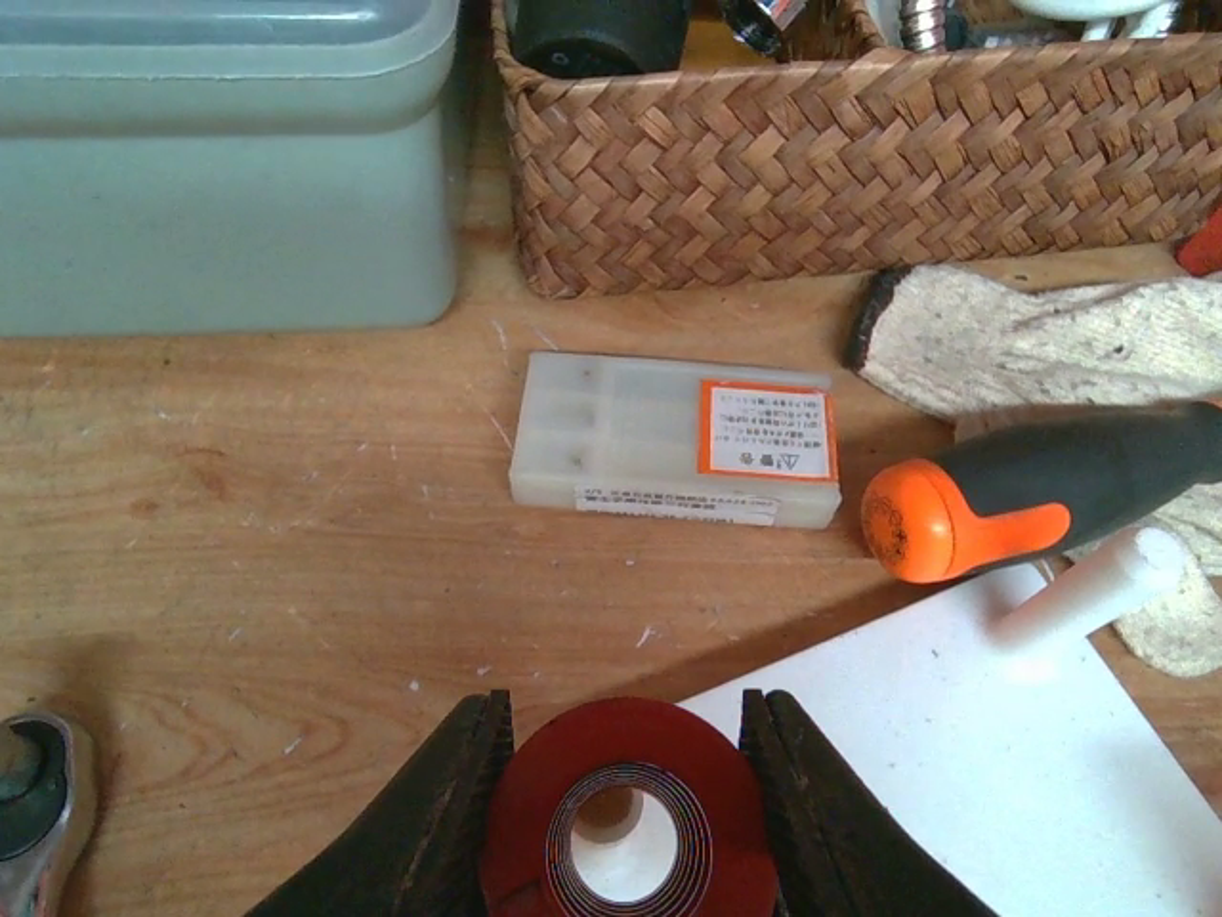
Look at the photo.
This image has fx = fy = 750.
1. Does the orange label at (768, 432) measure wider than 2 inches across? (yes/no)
no
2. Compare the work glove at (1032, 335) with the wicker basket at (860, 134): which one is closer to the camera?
wicker basket
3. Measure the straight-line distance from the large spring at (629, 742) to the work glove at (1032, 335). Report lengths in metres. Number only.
0.235
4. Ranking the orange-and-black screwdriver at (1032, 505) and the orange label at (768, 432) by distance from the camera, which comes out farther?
orange label
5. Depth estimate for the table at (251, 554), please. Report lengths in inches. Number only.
8.6
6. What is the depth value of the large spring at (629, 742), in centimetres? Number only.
8.6
